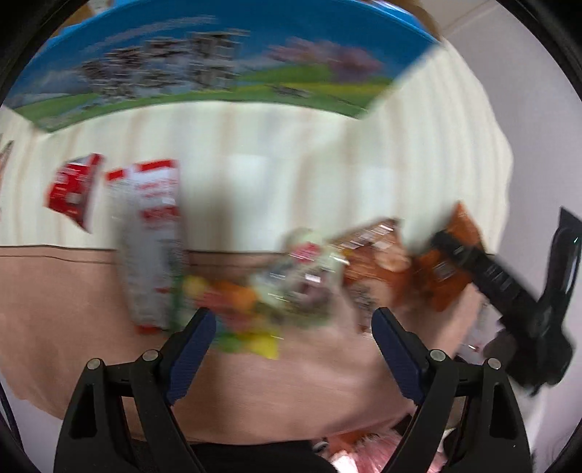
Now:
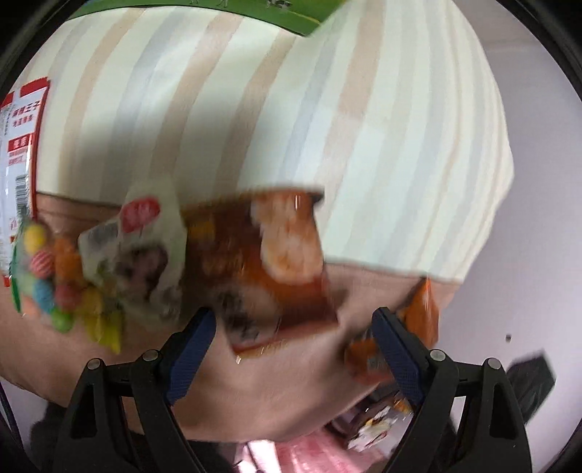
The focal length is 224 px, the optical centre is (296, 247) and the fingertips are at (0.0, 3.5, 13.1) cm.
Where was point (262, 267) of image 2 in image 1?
[380, 267]
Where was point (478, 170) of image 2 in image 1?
[482, 172]
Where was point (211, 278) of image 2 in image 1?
[350, 281]
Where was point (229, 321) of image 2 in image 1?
[362, 308]
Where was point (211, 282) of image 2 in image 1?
[348, 284]
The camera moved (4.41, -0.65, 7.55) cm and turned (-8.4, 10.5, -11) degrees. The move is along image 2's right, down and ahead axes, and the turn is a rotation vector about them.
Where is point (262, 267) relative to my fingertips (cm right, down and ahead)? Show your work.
Match in image 1: (380, 267)
Lens distortion: too large to triangulate
Estimated depth ~ 11.2 cm
Right of the camera = (x - centre x) * depth / focal length = (262 - 296) * 11.2 / 224 = -1.7 cm
Down from the camera = (y - centre y) * depth / focal length = (267 - 247) * 11.2 / 224 = 1.0 cm
Offset = (right, down, depth) - fingertips = (-1.7, 1.0, 11.2) - (0.0, 3.5, 13.1) = (-1.7, -2.5, -1.9) cm
If I closed now, would that point be between the fingertips? no
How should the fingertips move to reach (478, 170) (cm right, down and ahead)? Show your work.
Match in image 1: (482, 172)
Lens distortion: too large to triangulate
Estimated depth ~ 15.6 cm
Right of the camera ~ 17.9 cm
Down from the camera ~ -7.6 cm
Offset = (right, down, depth) - fingertips = (17.9, -7.6, 15.6) - (0.0, 3.5, 13.1) = (17.9, -11.1, 2.5) cm
If I closed now, would that point be between the fingertips? no
